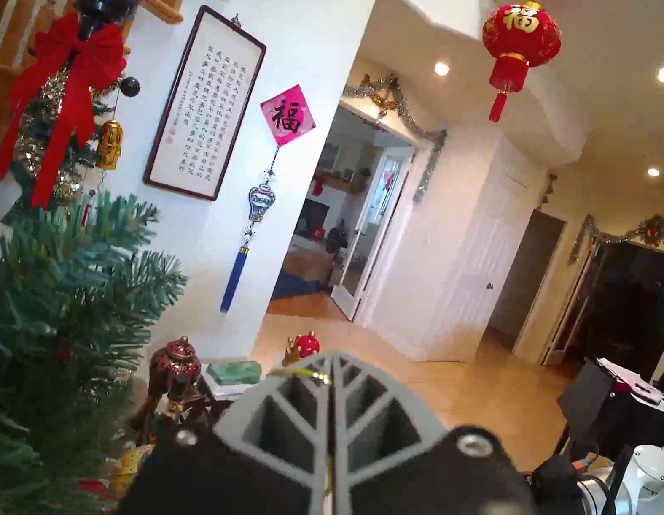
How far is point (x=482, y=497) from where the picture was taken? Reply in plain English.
Point (x=482, y=497) lies at roughly 64 mm from the camera.

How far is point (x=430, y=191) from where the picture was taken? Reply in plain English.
Point (x=430, y=191) lies at roughly 4092 mm from the camera.

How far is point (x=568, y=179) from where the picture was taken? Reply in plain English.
Point (x=568, y=179) lies at roughly 5084 mm from the camera.

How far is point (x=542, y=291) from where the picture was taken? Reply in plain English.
Point (x=542, y=291) lies at roughly 5246 mm from the camera.

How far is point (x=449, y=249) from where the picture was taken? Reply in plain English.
Point (x=449, y=249) lies at roughly 3886 mm from the camera.

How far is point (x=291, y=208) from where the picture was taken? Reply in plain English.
Point (x=291, y=208) lies at roughly 2016 mm from the camera.

